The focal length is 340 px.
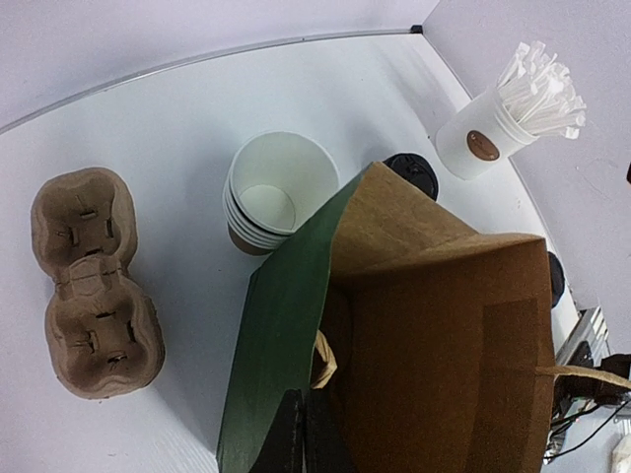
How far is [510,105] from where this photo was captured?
0.362 metres

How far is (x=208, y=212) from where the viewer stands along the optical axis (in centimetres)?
37.4

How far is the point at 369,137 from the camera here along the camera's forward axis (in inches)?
18.76

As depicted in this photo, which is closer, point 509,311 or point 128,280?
point 509,311

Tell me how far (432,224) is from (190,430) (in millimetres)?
313

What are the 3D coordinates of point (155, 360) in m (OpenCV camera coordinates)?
(-0.130, 0.112, 0.255)

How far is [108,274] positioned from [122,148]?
180 mm

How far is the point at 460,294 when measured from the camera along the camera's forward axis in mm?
204

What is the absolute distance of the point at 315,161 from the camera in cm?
28.4

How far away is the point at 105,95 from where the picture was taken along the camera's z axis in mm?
376

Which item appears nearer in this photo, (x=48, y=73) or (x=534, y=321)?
(x=534, y=321)

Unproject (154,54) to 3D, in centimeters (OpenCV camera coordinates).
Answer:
(-22.1, -25.6, 40.7)

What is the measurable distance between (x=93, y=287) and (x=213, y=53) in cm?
38.9

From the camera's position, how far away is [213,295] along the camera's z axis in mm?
348

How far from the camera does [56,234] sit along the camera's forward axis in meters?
0.267

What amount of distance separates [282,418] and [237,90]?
44.5 centimetres

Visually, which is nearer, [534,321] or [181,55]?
[534,321]

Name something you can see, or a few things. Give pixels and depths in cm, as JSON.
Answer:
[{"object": "cardboard cup carrier", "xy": [95, 286], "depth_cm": 25.2}]
